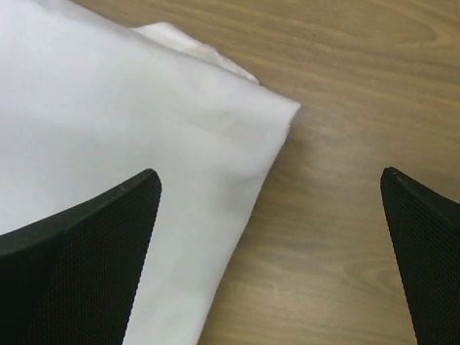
how much further forward from the fingertips to the white cloth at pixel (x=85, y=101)
Answer: 0.061 m.
left or right of the jaws: the white cloth
Answer: Left.
